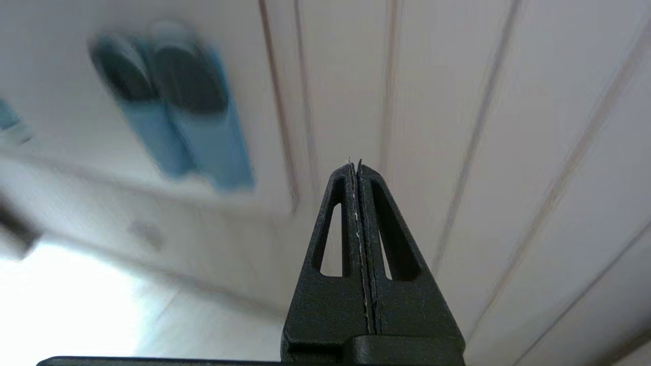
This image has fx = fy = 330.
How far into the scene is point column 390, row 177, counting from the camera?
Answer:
48.8 centimeters
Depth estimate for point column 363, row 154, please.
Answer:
47.9 centimeters
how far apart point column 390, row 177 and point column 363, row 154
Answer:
5.2 centimeters
